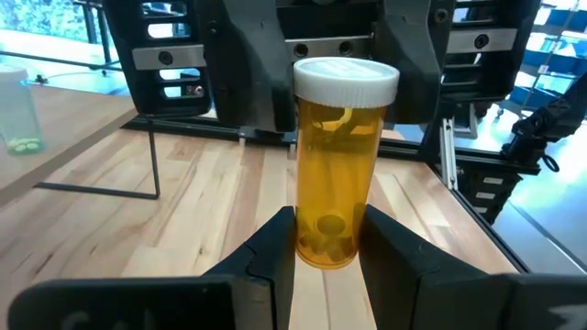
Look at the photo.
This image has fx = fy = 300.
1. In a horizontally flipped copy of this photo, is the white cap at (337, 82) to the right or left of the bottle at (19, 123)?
left
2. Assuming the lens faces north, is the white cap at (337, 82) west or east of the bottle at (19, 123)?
east
